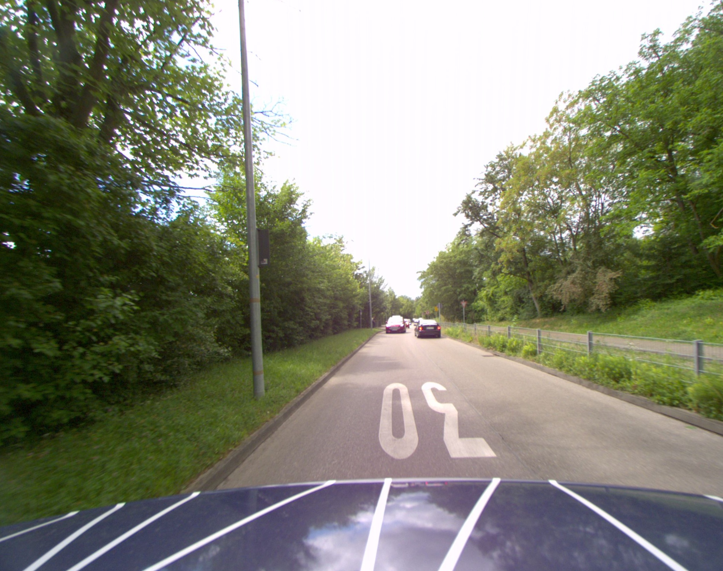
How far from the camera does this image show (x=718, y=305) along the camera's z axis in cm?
1324

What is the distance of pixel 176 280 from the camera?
220 inches

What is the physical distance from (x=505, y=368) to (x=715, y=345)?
24.9ft

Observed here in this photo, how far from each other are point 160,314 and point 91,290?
1810 millimetres

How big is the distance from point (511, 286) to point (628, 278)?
482 inches

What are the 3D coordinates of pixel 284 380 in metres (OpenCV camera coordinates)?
(-1.67, 2.10, 7.03)

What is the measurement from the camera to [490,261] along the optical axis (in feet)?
89.7

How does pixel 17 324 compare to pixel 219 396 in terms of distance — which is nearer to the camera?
pixel 17 324

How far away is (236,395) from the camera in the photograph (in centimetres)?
605

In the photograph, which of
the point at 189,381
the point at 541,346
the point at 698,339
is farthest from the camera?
the point at 698,339

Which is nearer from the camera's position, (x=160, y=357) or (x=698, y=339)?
(x=160, y=357)

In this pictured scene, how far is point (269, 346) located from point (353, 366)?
4.90 m

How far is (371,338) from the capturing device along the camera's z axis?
23.3 metres

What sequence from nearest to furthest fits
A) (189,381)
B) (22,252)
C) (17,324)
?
1. (17,324)
2. (22,252)
3. (189,381)

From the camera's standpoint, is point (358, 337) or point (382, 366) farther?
point (358, 337)

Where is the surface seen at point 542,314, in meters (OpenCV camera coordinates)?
(15.28, 2.40, 25.58)

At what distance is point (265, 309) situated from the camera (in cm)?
1120

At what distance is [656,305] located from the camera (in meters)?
16.2

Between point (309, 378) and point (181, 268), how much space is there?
3762mm

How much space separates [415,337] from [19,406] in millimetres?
23227

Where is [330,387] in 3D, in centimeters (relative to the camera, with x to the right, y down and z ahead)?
(-72, 251, 771)

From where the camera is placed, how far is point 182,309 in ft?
18.0

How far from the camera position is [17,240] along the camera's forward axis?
10.3ft
